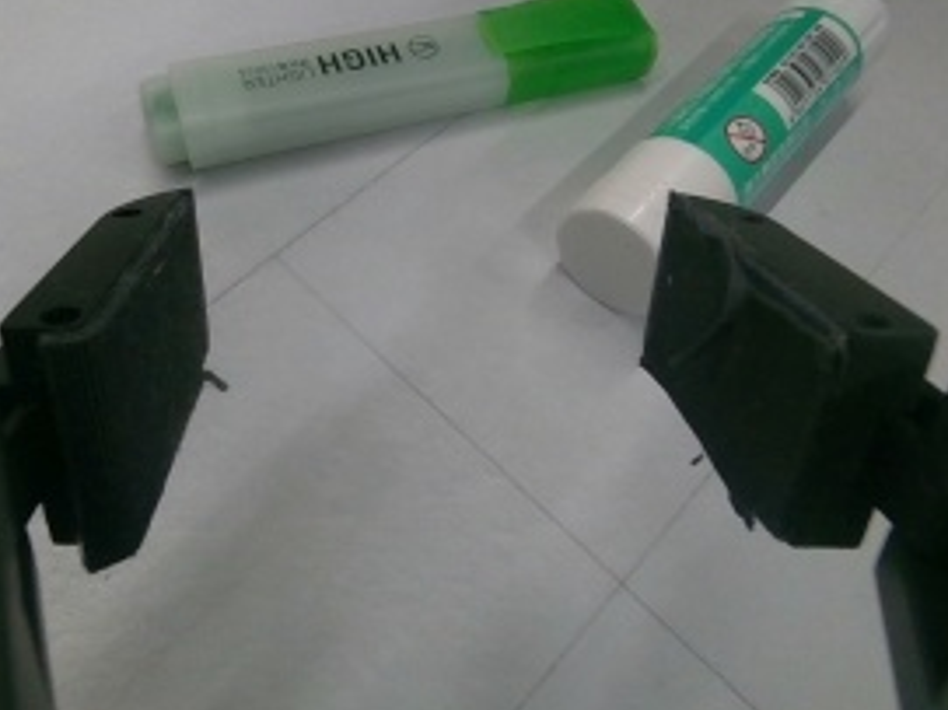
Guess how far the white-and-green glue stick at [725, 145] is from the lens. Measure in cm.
About 14.8 cm
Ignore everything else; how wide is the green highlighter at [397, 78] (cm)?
About 2.2 cm
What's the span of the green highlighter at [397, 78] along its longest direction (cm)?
About 11.8 cm
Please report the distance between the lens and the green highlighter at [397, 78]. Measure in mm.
About 170 mm
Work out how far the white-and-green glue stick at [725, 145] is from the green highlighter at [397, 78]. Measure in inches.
About 2.8 in
